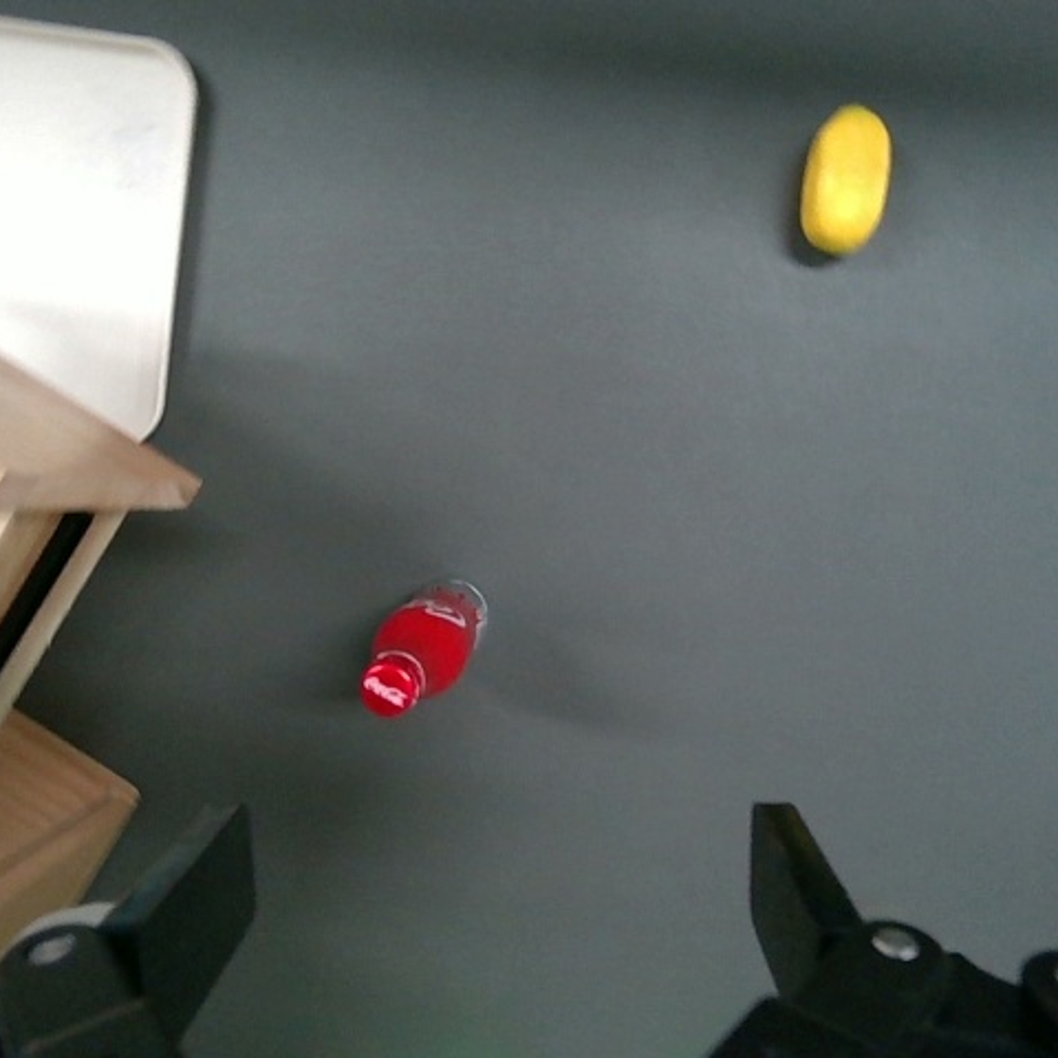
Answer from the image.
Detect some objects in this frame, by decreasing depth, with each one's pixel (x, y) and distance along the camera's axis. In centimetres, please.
yellow oval object: [847, 173], 50.9 cm
red bottle: [430, 640], 45.5 cm

